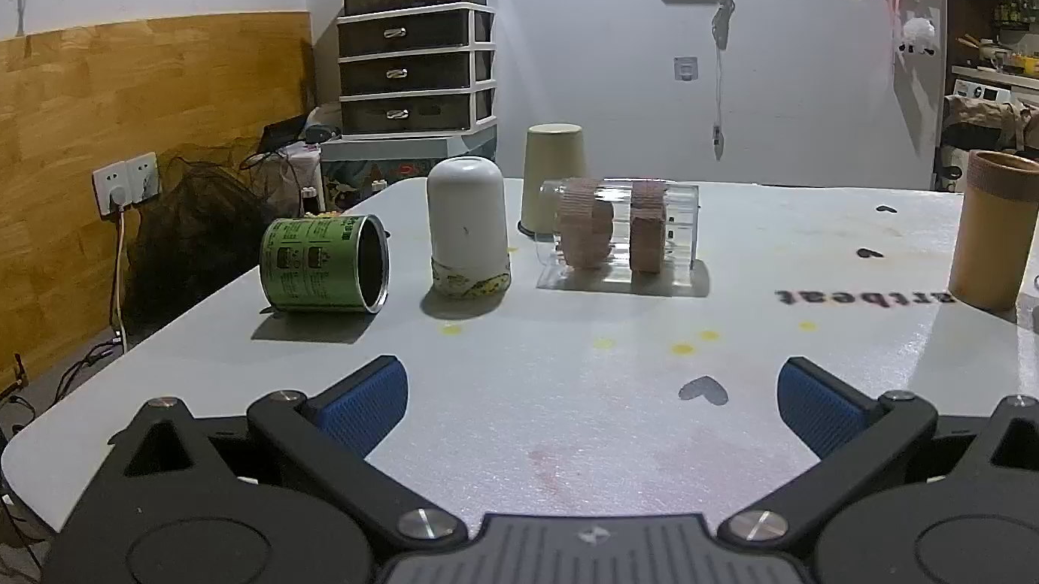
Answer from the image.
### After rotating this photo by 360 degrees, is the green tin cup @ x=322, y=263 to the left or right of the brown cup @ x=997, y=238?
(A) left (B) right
(A) left

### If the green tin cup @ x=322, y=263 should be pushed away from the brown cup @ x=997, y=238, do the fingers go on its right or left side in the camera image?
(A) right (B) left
(A) right

